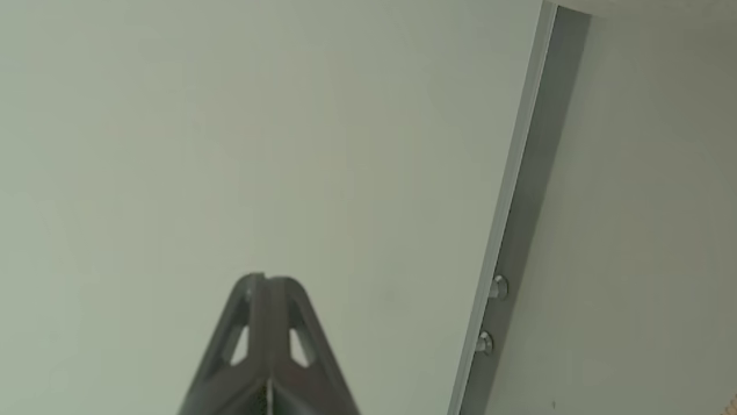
depth reading for the point at <190, 286>: 0.718 m.
distance camera to the point at <154, 58>: 0.619 m.
the point at <251, 162> z distance from camera: 0.687 m.
closer to viewer the point at <557, 111> vs the point at <713, 372>: The point at <713, 372>.
more distant: the point at <77, 355> or the point at <73, 23>: The point at <77, 355>.
the point at <73, 23>–the point at <77, 355> distance: 0.423 m.
